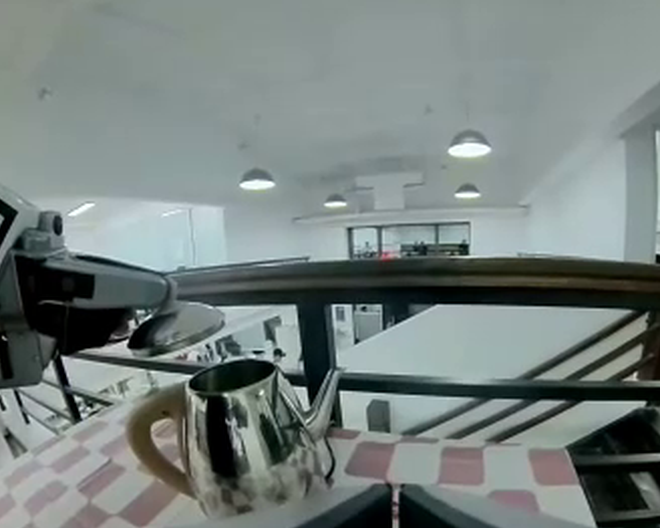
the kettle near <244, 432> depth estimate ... 266 millimeters.
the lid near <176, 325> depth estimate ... 268 millimeters.
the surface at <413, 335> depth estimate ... 2001 millimeters.
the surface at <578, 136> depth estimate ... 2597 millimeters.
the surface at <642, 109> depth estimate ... 1527 millimeters.
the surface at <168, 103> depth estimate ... 3764 millimeters.
